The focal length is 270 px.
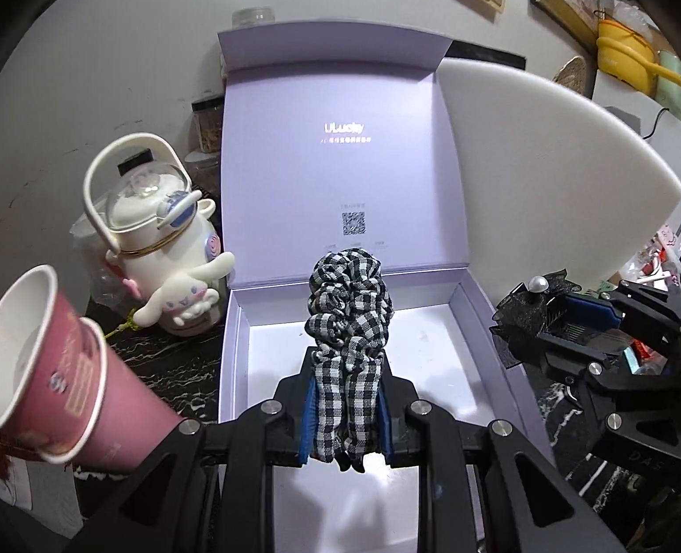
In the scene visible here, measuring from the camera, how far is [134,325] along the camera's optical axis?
0.235 m

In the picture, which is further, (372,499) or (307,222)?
(307,222)

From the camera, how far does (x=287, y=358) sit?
23.4 cm

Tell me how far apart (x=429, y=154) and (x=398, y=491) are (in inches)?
11.55

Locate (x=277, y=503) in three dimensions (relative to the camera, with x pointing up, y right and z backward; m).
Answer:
(-0.169, -0.048, -0.145)

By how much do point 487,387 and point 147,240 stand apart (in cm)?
30.8

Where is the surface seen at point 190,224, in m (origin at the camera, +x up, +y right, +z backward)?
(0.041, -0.118, -0.186)

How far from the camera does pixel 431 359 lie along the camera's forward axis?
234 millimetres

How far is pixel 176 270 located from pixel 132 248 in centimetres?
4.1

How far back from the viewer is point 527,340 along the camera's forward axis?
0.105 m

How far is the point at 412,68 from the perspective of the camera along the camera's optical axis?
0.732ft

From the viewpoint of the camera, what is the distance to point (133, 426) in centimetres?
9.7

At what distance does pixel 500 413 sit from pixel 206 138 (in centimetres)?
47.6

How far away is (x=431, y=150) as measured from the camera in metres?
0.229

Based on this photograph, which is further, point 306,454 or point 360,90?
point 360,90

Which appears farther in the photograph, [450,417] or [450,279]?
[450,279]

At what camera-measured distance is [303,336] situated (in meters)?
0.249

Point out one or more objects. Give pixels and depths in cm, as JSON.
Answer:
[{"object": "lavender gift box", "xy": [243, 340], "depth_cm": 22.6}, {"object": "white cartoon kettle", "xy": [167, 252], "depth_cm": 17.3}, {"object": "white foam slab", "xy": [542, 172], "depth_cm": 17.3}, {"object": "black-and-white checked scrunchie", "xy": [349, 305], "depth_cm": 10.7}]
